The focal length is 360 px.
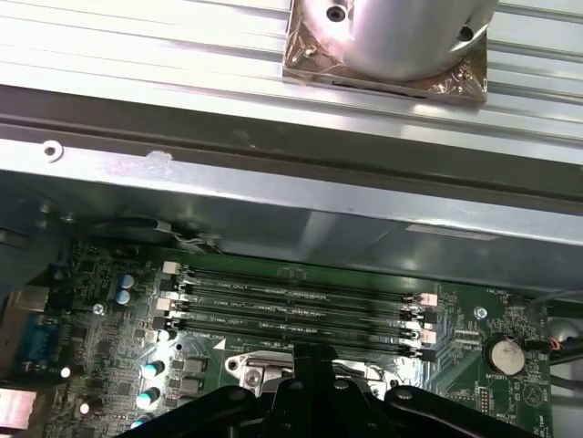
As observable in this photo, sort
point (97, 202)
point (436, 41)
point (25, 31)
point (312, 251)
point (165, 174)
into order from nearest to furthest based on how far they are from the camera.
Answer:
point (165, 174) → point (97, 202) → point (312, 251) → point (436, 41) → point (25, 31)

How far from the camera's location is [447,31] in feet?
0.770

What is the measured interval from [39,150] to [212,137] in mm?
37

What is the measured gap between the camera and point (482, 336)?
219 millimetres

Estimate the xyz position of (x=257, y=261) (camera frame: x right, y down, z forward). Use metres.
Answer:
(-0.019, 0.023, 0.219)

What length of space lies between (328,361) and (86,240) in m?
0.163

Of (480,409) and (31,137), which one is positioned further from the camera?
(480,409)

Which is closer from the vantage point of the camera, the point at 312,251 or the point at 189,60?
the point at 312,251

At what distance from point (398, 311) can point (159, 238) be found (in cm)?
14.5

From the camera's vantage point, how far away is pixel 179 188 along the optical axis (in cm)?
7.5

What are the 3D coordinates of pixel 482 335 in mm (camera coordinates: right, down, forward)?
(118, 68, 219)

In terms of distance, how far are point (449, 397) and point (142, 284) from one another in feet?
0.633

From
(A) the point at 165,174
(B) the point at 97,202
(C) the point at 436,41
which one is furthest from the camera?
(C) the point at 436,41

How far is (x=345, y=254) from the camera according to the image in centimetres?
18.6

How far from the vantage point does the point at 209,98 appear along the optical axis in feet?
0.890

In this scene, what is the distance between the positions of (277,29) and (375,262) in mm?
208

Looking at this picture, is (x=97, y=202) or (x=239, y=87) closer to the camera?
(x=97, y=202)

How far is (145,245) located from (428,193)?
0.594ft

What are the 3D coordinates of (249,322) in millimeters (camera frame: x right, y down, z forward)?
(-24, 58, 212)

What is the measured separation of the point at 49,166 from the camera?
7.5 cm

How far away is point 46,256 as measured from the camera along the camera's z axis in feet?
0.544

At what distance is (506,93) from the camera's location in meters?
0.286

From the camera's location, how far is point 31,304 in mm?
185
